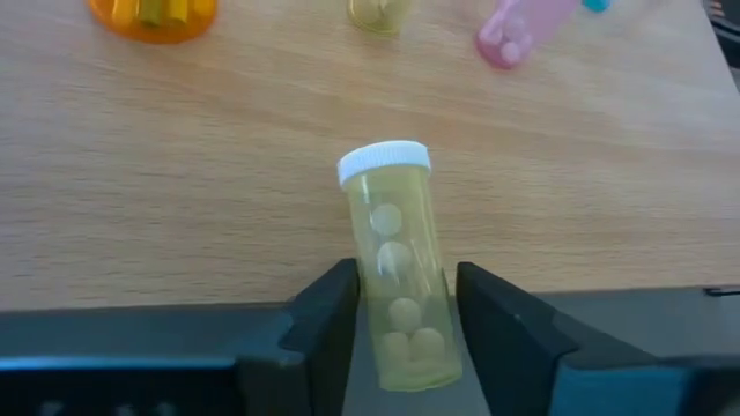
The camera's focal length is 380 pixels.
**To carry the orange bottle at (150,21) over to the yellow-green medicine bottle at (386,168), should the arm head toward the right side of the frame?**
yes

**If this image loads line by line from the top down, which of the yellow-green medicine bottle at (386,168) or the orange bottle at (150,21) appears on screen first?**
the orange bottle

**Were the wrist camera rolled upside down about its lens axis, would the orange bottle at (150,21) show up to the right or left of the yellow-green medicine bottle at (386,168)?**
right

